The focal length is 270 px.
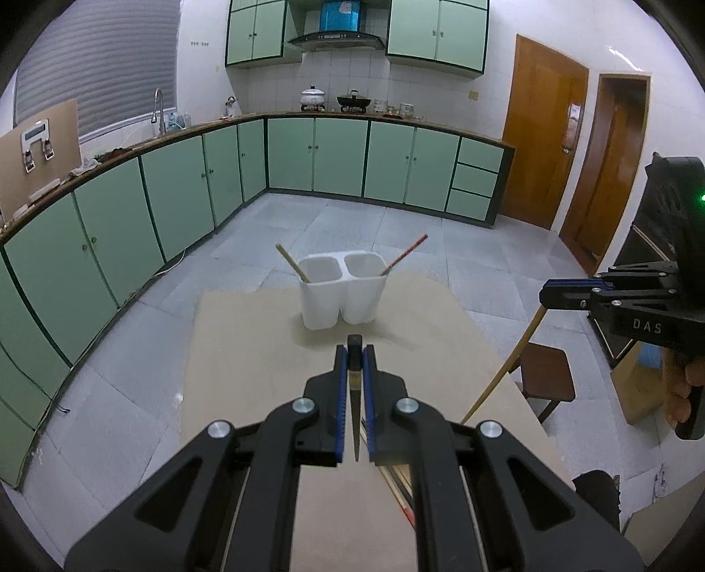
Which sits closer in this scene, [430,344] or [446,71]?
[430,344]

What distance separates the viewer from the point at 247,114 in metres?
2.161

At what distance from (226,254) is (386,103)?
1727 mm

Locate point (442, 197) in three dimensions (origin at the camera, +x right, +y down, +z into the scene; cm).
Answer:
(75.6, -78.2, 214.8)

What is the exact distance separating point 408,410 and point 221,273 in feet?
5.194

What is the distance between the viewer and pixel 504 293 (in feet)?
4.892

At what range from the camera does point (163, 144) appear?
1.066 meters

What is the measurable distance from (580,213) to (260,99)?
3.679 meters

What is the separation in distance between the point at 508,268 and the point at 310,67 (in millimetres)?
2617

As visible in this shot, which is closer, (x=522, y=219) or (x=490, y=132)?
(x=490, y=132)

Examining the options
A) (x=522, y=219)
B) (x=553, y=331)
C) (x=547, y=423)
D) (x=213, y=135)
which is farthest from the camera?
(x=522, y=219)

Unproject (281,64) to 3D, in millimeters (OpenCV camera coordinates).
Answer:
(-752, -2321, 1997)

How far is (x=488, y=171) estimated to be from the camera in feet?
6.206

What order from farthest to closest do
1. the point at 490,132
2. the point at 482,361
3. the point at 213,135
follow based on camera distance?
the point at 490,132 > the point at 213,135 > the point at 482,361

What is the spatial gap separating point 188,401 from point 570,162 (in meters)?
3.422

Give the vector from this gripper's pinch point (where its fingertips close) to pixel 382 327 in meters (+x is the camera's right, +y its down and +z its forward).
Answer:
(0.055, 0.040, 0.392)

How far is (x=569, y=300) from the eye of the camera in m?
0.148

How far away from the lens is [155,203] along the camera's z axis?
1166 mm

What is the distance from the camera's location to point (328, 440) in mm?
67

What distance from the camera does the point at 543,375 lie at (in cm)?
75.5

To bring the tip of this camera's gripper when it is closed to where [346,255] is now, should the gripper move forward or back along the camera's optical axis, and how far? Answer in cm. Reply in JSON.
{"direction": "forward", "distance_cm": 35.0}

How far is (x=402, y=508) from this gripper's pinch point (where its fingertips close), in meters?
0.294

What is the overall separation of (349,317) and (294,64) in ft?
9.383

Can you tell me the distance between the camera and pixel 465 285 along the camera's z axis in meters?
1.514

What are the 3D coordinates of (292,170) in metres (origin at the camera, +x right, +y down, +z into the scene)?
(-0.564, -1.087, 2.278)

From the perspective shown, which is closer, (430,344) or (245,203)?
(430,344)

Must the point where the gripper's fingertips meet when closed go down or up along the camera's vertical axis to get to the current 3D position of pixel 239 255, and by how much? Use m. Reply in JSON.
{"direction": "up", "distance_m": 0.246}
